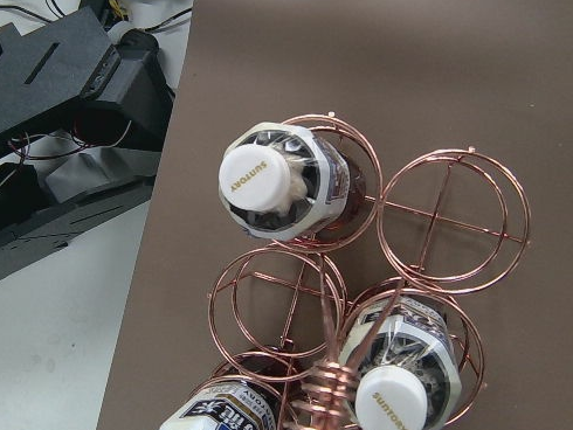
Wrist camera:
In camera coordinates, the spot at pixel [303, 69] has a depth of 45.4 cm.
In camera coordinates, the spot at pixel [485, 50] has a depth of 43.7 cm.
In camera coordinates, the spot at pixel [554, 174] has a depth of 43.3 cm.
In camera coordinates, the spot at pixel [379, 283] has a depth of 43.7 cm.
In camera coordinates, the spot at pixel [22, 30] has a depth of 59.3 cm.
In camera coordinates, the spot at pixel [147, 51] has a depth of 49.6 cm.
